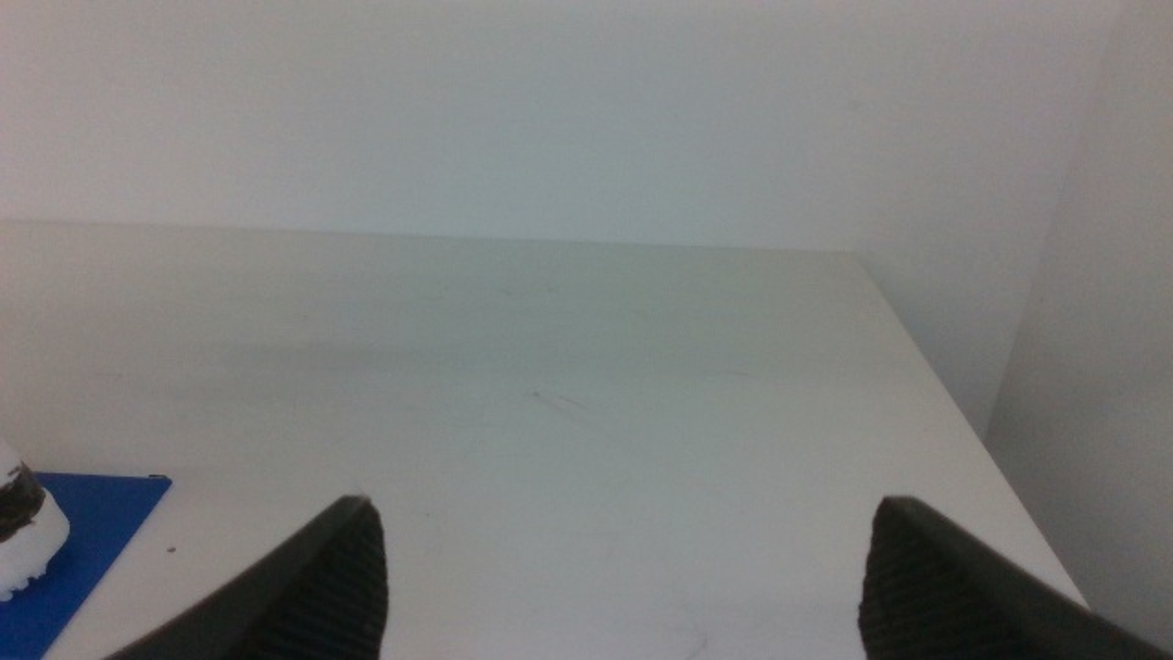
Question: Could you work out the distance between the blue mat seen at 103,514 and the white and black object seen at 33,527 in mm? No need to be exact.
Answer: 45 mm.

